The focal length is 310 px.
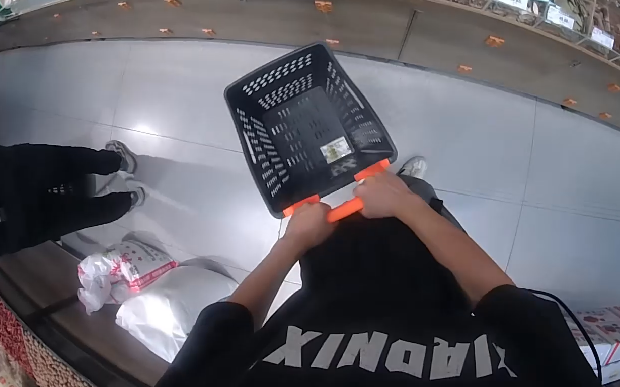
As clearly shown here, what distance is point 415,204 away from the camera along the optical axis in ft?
1.724

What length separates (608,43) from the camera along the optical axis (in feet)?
1.645

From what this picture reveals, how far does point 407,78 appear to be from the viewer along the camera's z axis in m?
1.353

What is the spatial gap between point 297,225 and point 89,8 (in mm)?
1457

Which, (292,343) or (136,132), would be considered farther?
(136,132)

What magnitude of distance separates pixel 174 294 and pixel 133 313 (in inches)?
8.81

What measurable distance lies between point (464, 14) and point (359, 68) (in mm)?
732

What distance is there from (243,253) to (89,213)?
44.19 inches

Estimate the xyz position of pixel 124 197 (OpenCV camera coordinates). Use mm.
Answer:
(-1072, 52, 1572)

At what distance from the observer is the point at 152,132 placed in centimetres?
175.2

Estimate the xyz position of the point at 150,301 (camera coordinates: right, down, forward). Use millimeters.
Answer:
(-712, 494, 1196)

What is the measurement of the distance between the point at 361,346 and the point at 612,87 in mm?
1324

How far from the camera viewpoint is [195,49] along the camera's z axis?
1.586 metres

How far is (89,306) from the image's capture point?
1197mm

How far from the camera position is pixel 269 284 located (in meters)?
0.511

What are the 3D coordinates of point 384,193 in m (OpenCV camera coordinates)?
(0.137, 0.001, 0.561)

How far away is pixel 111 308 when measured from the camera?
1323 mm

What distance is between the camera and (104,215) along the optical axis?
1.641 m

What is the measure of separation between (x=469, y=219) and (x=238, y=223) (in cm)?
122.1

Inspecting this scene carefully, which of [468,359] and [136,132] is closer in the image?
[468,359]
